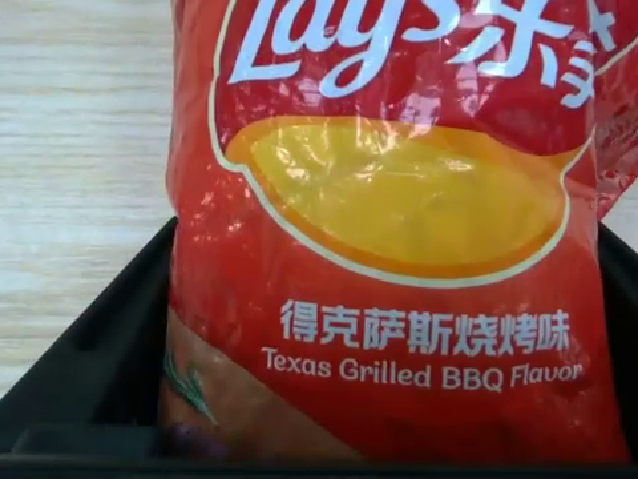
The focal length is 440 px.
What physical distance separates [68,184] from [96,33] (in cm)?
5.8

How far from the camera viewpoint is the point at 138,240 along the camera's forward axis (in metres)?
0.148

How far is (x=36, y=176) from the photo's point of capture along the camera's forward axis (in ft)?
0.503

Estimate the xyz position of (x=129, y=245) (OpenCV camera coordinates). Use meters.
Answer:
(-0.063, 0.002, 0.148)

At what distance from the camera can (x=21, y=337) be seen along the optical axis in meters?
0.143

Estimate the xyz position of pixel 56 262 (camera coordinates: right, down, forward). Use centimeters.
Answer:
(-8.6, 0.8, 14.7)

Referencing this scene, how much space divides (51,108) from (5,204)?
3.7cm

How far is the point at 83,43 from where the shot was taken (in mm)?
163

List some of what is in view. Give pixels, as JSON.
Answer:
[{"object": "chip bag", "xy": [390, 266]}]

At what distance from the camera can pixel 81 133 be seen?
156mm

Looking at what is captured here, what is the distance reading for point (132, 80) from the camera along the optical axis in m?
0.159

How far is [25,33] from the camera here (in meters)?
0.164

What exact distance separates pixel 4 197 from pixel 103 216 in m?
0.034

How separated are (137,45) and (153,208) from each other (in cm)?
6.2

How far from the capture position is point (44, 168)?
0.505 ft
